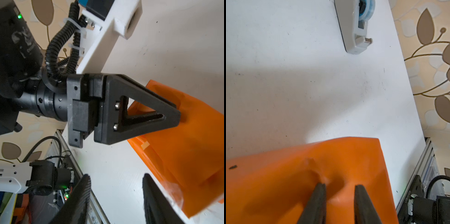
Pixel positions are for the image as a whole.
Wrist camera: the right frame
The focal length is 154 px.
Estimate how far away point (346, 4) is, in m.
0.308
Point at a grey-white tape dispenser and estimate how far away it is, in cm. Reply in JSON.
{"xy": [356, 18], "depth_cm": 30.7}
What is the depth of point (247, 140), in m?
0.179
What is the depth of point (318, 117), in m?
0.255
